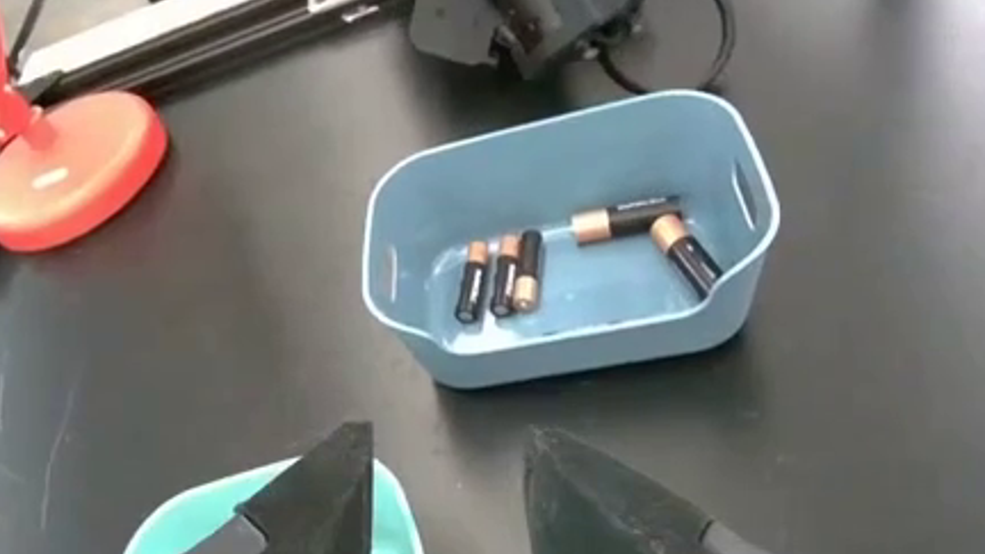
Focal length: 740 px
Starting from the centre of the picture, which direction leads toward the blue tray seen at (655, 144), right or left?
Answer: right
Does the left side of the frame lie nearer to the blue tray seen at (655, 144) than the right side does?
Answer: no
